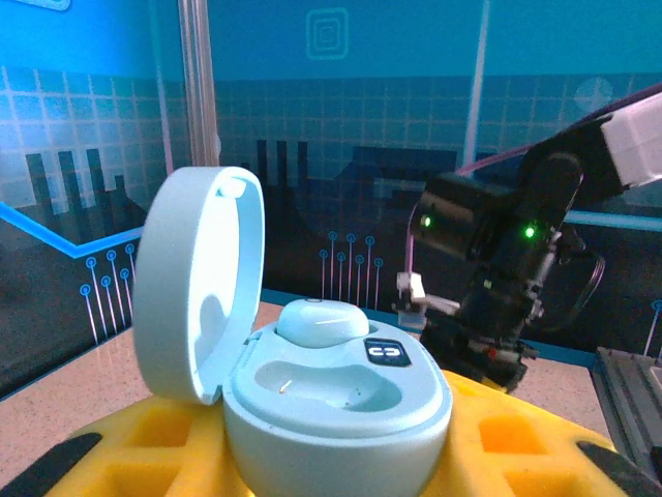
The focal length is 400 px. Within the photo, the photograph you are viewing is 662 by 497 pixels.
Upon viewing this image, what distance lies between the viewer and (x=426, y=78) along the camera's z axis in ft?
2.022

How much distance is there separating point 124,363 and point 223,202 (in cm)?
59.9

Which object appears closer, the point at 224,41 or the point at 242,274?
the point at 242,274

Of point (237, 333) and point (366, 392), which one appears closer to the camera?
point (366, 392)

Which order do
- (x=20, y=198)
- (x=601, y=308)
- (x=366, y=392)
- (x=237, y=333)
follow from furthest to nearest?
(x=601, y=308) → (x=20, y=198) → (x=237, y=333) → (x=366, y=392)

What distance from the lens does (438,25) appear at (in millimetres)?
590

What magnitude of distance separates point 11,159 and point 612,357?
878 mm

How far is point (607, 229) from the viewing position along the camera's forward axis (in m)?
0.576

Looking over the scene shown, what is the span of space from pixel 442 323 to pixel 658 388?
406 mm

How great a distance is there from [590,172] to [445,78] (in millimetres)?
373

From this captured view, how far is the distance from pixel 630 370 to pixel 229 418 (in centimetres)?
69.1

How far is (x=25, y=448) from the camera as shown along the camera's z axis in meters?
0.434

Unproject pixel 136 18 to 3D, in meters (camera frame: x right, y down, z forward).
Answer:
(-0.312, -0.367, 0.637)

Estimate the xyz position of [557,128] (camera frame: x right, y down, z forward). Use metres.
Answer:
(0.322, -0.169, 0.569)

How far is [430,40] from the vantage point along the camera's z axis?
599 millimetres

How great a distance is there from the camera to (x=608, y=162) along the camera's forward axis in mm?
286

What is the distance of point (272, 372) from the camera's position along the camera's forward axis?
72 millimetres

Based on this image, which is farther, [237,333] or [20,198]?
[20,198]

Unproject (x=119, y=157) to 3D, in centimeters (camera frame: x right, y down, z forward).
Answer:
(-34.1, -14.5, 64.5)

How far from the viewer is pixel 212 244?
8.2 cm

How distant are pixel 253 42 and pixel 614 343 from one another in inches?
30.40

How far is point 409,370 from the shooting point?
71 mm

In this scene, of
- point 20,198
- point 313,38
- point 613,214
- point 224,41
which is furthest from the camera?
point 224,41
